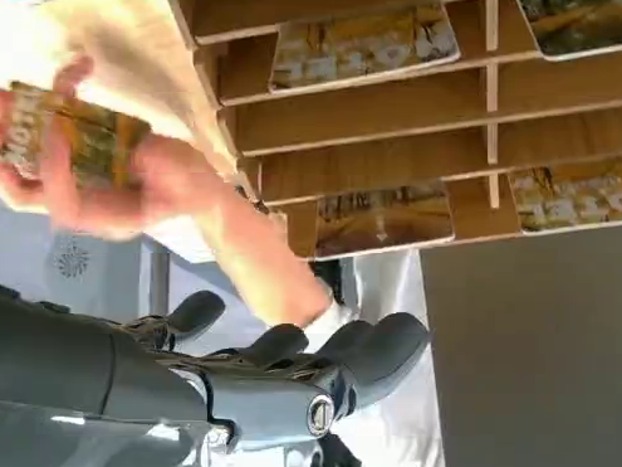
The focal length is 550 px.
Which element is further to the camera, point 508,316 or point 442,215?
point 508,316

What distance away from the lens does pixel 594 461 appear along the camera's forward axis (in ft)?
0.958

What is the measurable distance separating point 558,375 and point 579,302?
4.9 centimetres

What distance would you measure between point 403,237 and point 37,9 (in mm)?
237

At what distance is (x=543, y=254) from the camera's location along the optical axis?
1.188 feet

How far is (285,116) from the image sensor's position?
0.226 meters

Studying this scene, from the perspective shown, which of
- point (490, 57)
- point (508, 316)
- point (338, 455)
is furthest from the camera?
point (338, 455)

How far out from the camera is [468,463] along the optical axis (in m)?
0.301

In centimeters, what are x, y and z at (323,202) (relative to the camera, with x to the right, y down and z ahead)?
(0.5, -1.4, 23.8)

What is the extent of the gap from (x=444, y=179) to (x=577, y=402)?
0.170m

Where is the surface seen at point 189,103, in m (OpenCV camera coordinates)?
(-0.085, -0.091, 0.374)

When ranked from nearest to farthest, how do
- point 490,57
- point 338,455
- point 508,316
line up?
point 490,57
point 508,316
point 338,455

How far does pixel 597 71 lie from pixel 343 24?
0.101m

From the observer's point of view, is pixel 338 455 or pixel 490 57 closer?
pixel 490 57

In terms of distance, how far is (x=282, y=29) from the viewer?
0.179 m

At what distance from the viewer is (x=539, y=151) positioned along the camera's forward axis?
0.220 m

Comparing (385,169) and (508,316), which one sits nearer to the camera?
(385,169)

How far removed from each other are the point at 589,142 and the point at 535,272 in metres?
0.155

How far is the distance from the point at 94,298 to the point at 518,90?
139.6 cm

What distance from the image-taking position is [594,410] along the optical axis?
1.005 ft

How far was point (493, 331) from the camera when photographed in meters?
0.341

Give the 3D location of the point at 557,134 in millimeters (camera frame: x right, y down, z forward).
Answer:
(99, -40, 222)

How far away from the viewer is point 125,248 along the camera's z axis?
5.036 ft
